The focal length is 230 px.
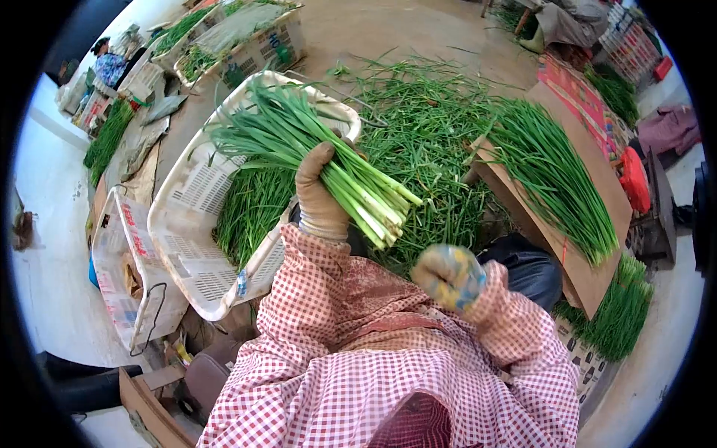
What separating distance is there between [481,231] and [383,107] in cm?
67.2

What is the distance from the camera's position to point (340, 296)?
0.319 meters

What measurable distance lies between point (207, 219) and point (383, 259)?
0.739 meters

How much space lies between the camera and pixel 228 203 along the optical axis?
0.865 meters

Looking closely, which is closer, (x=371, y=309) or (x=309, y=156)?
(x=309, y=156)

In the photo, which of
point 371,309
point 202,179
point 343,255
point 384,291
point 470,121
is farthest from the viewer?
point 470,121

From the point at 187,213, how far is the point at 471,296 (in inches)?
36.83

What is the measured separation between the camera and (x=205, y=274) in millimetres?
626

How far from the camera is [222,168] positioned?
76.7 cm

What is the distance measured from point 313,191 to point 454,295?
0.689ft

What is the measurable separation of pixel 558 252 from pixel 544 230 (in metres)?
0.071

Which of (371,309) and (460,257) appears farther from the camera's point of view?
(371,309)

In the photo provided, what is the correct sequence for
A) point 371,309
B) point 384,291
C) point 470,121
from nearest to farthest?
point 371,309, point 384,291, point 470,121

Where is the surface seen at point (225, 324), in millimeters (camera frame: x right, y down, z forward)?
(-608, 471, 816)

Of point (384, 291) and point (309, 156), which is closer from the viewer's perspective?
point (309, 156)

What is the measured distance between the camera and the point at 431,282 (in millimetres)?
254

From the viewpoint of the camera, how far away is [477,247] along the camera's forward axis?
80.3 centimetres

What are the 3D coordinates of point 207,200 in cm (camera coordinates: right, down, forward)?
(-62.4, -7.6, 78.3)

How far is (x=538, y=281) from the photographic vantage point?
14.10 inches

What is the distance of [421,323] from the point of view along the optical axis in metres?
0.335

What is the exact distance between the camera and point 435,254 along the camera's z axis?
26.0cm

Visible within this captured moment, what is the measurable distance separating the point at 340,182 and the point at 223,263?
75.3 centimetres

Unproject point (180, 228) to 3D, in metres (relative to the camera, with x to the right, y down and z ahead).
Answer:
(-0.686, 0.038, 0.674)
